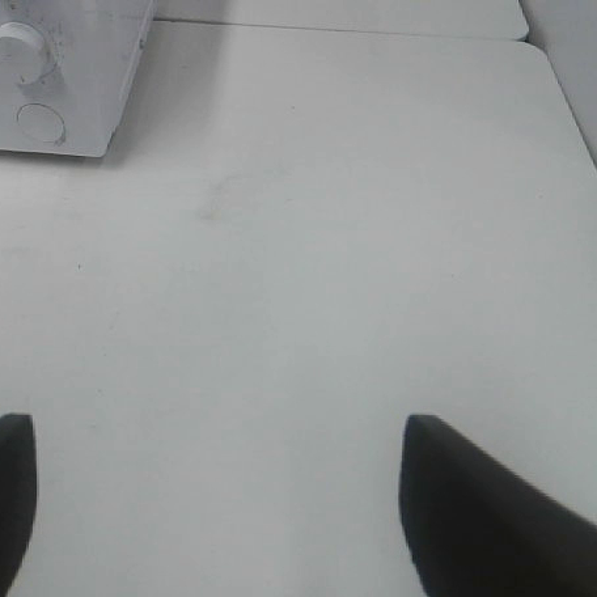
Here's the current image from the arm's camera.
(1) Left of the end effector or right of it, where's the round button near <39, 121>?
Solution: left
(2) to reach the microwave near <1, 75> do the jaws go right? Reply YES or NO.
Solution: NO
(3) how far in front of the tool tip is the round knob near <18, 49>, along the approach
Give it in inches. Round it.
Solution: 14 in
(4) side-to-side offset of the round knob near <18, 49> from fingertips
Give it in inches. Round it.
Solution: 5 in left
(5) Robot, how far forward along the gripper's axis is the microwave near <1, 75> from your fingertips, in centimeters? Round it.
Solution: 39 cm
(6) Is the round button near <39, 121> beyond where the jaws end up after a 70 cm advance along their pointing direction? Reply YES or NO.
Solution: NO
